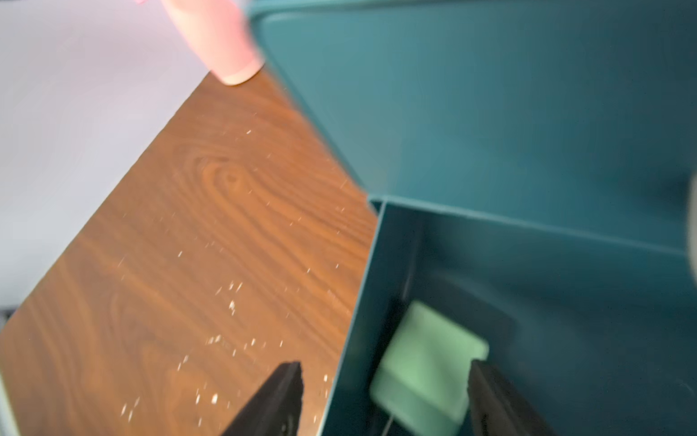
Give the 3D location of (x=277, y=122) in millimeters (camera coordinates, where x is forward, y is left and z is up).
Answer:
(393, 89, 115)

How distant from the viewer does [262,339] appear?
0.285 meters

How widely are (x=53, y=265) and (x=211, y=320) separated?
0.964 ft

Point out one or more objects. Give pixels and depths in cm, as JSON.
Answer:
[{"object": "pink spray bottle", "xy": [203, 16], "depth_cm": 38.3}, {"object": "blurred mint green plug", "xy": [429, 381], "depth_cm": 13.0}]

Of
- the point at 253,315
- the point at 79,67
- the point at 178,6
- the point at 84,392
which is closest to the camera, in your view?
the point at 253,315

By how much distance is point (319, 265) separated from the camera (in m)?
0.292

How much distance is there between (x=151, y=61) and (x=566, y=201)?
1.828 feet

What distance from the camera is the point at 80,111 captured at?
431 mm

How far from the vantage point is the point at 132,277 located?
1.236 ft

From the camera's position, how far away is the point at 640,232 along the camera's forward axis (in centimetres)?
7.3

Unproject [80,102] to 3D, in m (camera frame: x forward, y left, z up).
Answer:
(0.427, 0.357, 0.145)

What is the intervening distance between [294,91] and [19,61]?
0.502 meters

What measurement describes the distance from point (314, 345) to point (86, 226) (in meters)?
0.395

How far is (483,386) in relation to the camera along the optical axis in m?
0.082

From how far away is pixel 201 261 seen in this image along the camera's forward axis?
1.141 ft

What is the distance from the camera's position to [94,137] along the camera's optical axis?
45.2 centimetres

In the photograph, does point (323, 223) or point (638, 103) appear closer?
point (638, 103)

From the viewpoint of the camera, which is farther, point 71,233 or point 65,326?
point 71,233
